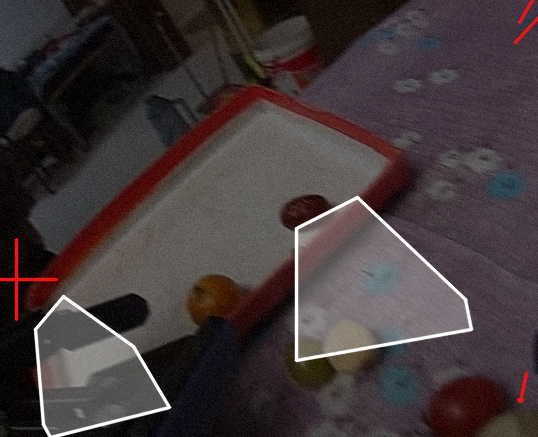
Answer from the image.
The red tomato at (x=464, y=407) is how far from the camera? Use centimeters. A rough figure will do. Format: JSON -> {"estimate_cm": 16}
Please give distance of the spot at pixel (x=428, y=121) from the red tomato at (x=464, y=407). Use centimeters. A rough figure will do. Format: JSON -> {"estimate_cm": 23}
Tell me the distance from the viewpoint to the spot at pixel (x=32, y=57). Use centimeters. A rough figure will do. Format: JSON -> {"estimate_cm": 389}
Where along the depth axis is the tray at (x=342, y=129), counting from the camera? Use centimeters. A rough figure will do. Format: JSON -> {"estimate_cm": 32}
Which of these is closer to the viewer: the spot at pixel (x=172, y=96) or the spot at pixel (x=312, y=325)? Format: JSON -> {"estimate": "spot at pixel (x=312, y=325)"}
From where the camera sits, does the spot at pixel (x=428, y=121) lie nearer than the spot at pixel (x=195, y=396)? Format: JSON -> {"estimate": false}
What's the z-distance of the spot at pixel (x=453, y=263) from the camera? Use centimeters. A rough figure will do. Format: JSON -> {"estimate_cm": 23}
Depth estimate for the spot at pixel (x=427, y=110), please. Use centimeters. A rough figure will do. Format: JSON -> {"estimate_cm": 33}
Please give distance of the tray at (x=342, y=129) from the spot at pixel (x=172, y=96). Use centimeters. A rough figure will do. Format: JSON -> {"estimate_cm": 306}
